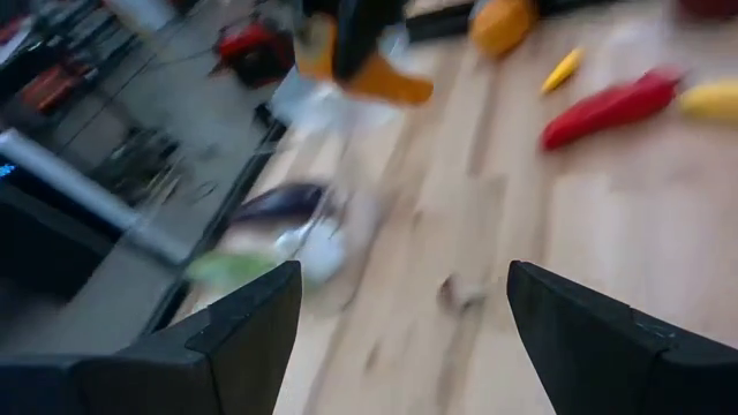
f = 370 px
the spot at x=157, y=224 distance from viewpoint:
232.3 centimeters
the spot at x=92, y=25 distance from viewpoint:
345.9 centimeters
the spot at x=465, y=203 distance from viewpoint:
37.4 centimeters
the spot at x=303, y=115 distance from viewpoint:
54.7 centimeters
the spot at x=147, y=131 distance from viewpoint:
294.6 centimeters
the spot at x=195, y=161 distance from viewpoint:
259.7 centimeters
